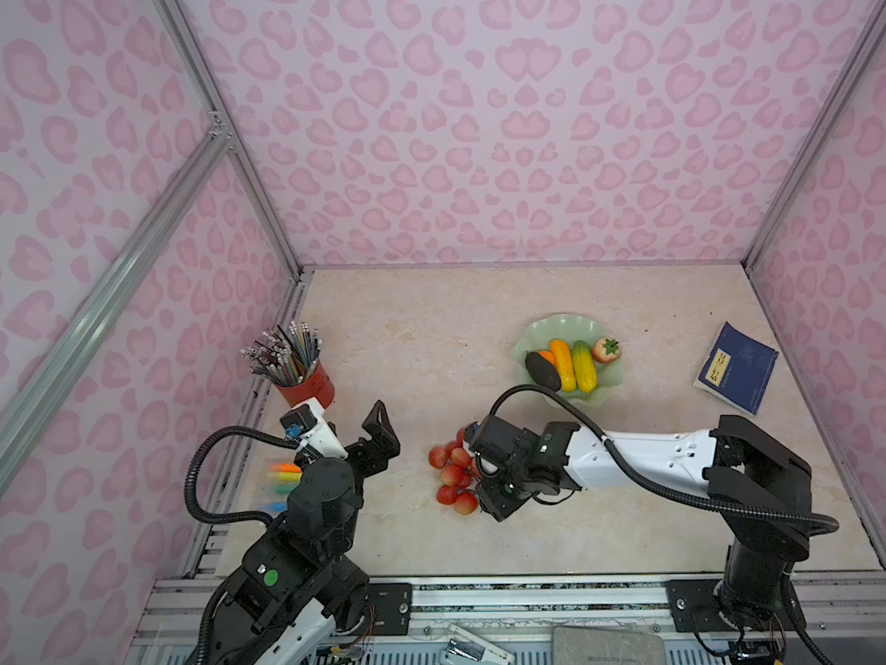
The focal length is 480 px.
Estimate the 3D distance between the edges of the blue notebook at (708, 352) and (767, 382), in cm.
13.0
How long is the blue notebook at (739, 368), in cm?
19.7
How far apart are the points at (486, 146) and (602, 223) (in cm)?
35.0
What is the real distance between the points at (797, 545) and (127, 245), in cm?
93.8
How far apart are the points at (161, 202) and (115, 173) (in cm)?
7.9
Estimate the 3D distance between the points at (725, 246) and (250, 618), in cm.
122.3
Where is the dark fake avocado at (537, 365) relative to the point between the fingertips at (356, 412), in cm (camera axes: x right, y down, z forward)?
29.9, -4.3, 25.4
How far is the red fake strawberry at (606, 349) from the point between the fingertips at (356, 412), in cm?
49.9
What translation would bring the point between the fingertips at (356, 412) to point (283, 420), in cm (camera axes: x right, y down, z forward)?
-5.1, -2.1, -13.6
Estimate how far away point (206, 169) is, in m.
0.85
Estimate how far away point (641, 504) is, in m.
0.86
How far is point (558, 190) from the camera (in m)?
1.11
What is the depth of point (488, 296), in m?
1.18
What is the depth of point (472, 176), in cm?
107.4
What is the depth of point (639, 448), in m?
0.54
